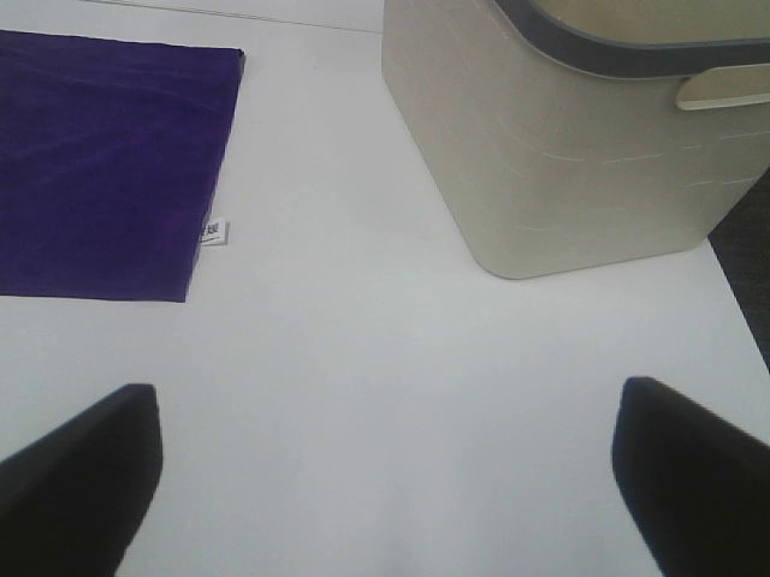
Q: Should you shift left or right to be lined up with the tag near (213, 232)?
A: left
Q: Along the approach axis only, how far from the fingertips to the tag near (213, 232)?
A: 13 inches
